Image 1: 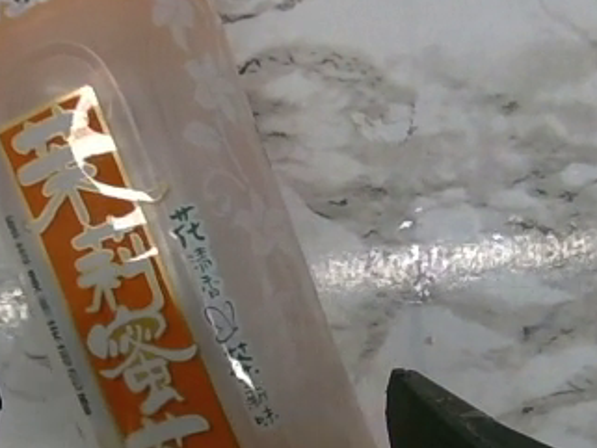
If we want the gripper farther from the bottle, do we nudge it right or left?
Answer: Right.
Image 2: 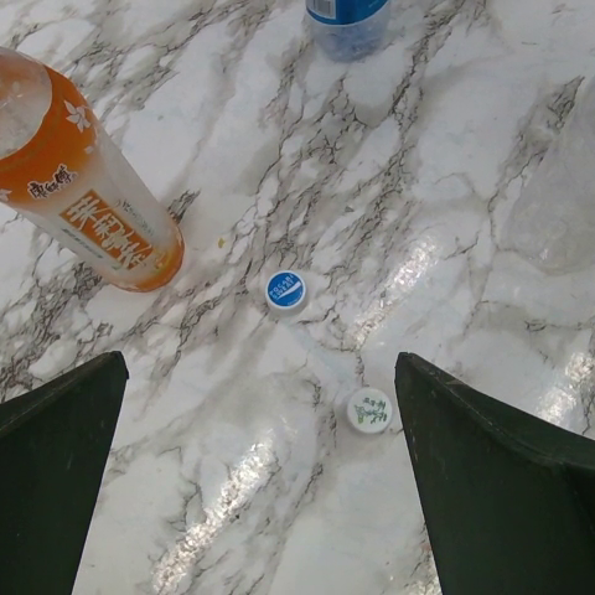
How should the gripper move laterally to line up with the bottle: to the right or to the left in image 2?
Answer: Left.
